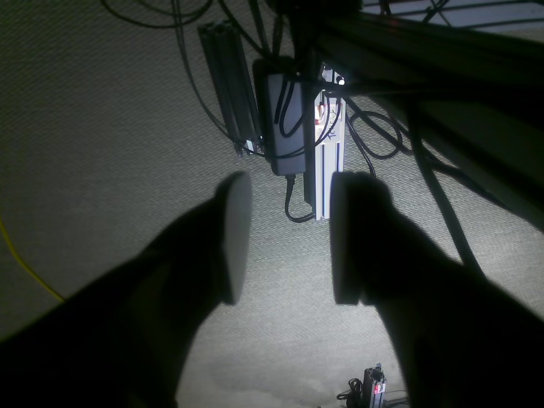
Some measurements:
Q: The spot at pixel (543, 273) — depth?
[A] 190 cm
[B] 50 cm
[C] 369 cm
[D] 98 cm
A: D
Q: Need the closer of the spot at pixel (237, 126) and the spot at pixel (301, 314) to the camera.
[A] the spot at pixel (301, 314)
[B] the spot at pixel (237, 126)
A: B
Q: the depth at the spot at pixel (283, 153)?
[A] 59 cm
[B] 13 cm
[C] 22 cm
[D] 36 cm
A: A
